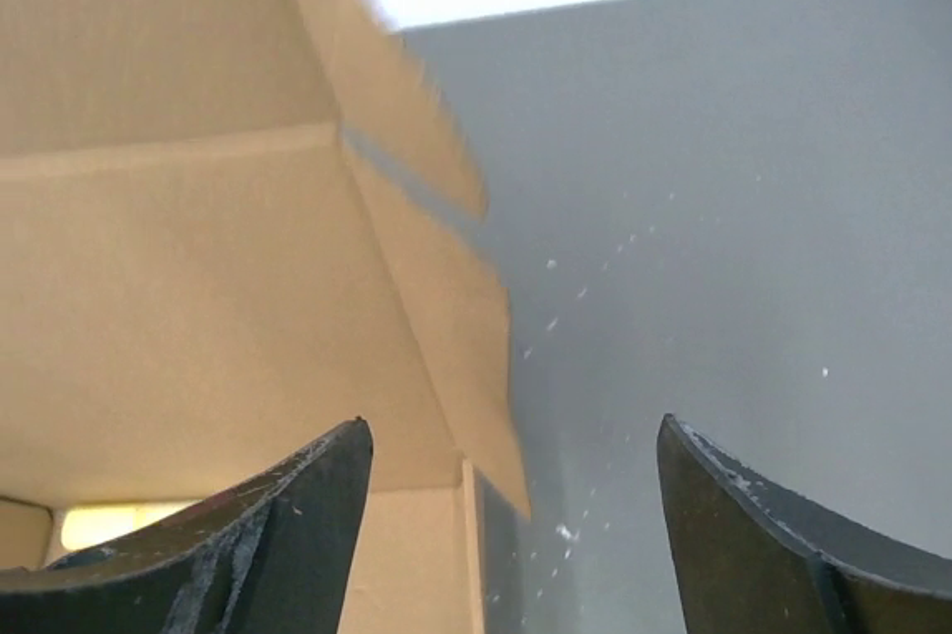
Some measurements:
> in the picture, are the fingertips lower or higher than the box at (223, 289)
In the picture, the fingertips appear lower than the box at (223, 289).
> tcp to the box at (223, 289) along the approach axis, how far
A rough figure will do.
7 centimeters ahead.
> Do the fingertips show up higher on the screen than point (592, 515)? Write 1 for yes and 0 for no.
1.
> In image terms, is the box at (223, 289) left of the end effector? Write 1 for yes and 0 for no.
1
